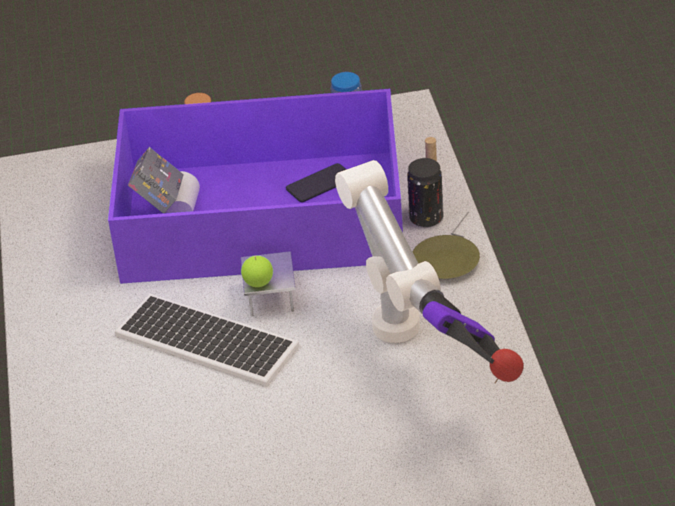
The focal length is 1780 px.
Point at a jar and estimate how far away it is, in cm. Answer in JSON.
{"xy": [425, 192], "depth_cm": 375.3}
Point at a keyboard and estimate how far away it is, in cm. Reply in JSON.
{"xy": [207, 339], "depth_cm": 356.4}
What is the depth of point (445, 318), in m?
3.180
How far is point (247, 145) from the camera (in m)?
4.009
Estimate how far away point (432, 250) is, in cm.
374.8
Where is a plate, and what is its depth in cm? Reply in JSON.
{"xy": [448, 255], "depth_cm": 373.5}
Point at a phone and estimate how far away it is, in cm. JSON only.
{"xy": [315, 183], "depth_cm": 394.9}
